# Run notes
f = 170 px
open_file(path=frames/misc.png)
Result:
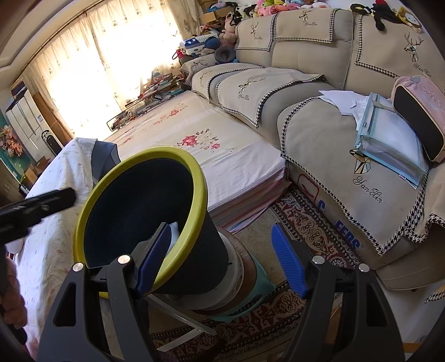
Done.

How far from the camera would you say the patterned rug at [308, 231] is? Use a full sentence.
In camera coordinates, the patterned rug at [308, 231] has a depth of 72.5 cm.
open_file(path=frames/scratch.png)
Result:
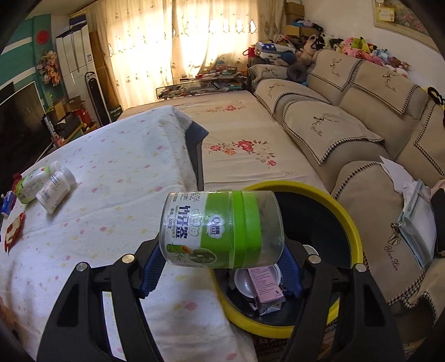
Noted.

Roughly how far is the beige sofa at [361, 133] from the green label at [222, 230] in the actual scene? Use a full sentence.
The distance of the beige sofa at [361, 133] from the green label at [222, 230] is about 107.3 cm.
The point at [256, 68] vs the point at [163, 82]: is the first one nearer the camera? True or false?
True
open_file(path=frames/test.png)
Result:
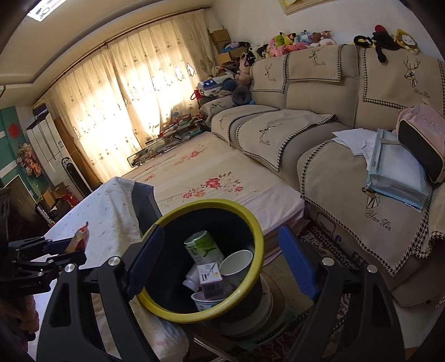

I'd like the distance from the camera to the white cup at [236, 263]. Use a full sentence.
Along the camera's viewing axis, the white cup at [236, 263] is 31.4 cm out.
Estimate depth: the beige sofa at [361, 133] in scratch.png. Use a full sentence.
The distance between the lens and the beige sofa at [361, 133] in scratch.png is 71.2 cm.
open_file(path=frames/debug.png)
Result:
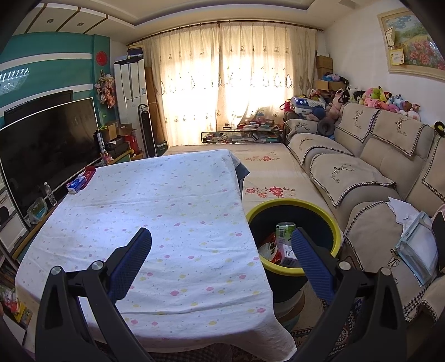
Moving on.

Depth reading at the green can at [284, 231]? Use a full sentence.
The estimated depth of the green can at [284, 231] from the camera is 41.2 cm.
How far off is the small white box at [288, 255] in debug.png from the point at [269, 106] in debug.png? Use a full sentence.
Measured in 3D, the distance from the point at [269, 106] in debug.png to the small white box at [288, 255] in debug.png is 274.5 cm.
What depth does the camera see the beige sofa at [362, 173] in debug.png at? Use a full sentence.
The z-distance from the camera to the beige sofa at [362, 173] in debug.png is 86.8 cm.
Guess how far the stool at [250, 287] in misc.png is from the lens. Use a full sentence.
In camera coordinates, the stool at [250, 287] in misc.png has a depth of 37.6 cm.
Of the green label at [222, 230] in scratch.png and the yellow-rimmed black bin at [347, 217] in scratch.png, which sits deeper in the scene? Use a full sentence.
Between the green label at [222, 230] in scratch.png and the yellow-rimmed black bin at [347, 217] in scratch.png, the greater distance from the camera belongs to the yellow-rimmed black bin.
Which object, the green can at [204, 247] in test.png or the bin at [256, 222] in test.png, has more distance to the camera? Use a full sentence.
Checking the green can at [204, 247] in test.png against the bin at [256, 222] in test.png, the farther from the camera turns out to be the green can.
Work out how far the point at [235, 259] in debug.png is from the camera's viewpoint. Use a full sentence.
The estimated depth of the point at [235, 259] in debug.png from the camera is 24.5 cm.
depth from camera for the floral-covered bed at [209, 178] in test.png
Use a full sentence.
The floral-covered bed at [209, 178] in test.png appears at a camera distance of 135.3 cm.
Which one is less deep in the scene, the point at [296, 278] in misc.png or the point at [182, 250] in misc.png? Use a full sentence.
Looking at the point at [296, 278] in misc.png and the point at [182, 250] in misc.png, what sits nearer the lens is the point at [296, 278] in misc.png.
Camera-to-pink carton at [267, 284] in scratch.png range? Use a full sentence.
The z-distance from the camera to the pink carton at [267, 284] in scratch.png is 23.9 cm.
